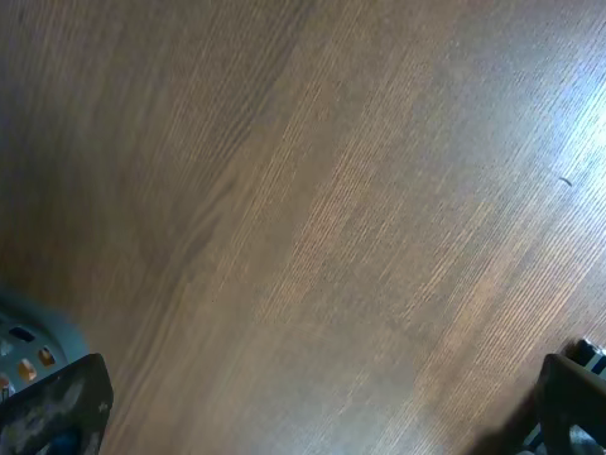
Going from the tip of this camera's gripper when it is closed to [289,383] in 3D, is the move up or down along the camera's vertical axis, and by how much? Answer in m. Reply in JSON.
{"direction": "down", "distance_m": 0.112}

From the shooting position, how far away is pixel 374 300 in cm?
35.0

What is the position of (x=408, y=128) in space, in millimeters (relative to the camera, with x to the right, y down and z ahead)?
(82, -76, 311)

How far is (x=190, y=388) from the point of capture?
409 mm

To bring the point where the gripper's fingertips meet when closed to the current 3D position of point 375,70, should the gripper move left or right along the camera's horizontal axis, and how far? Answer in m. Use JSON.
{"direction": "right", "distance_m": 0.049}

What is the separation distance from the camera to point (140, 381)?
0.417 metres

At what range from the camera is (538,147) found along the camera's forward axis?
29.6 cm

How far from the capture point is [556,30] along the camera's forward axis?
0.276 metres

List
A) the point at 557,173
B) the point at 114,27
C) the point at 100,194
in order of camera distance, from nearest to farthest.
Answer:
1. the point at 557,173
2. the point at 114,27
3. the point at 100,194

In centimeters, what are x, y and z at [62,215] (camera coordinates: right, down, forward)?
(-21.9, -1.1, 38.7)

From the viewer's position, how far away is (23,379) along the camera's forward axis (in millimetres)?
338

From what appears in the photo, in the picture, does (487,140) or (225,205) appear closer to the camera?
(487,140)

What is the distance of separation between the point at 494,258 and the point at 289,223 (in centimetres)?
17.0

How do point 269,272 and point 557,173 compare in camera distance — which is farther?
point 269,272

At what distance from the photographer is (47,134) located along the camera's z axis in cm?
37.0

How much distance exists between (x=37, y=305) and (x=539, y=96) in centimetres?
48.3

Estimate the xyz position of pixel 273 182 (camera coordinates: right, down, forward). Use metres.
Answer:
(-0.024, -0.037, 0.342)

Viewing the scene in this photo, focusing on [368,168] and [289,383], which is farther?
[289,383]

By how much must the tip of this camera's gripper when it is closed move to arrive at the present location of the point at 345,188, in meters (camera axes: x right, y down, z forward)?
(0.029, -0.066, 0.237)

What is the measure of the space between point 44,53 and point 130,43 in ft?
0.257

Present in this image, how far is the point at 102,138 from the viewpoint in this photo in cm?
36.1

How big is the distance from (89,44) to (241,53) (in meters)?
0.130

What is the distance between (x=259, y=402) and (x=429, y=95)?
31.6 cm

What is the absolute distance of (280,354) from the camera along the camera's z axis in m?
0.380

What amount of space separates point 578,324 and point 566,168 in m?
0.130

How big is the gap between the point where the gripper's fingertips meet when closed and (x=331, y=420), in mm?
330

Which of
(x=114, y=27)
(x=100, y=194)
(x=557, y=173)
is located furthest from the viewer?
(x=100, y=194)
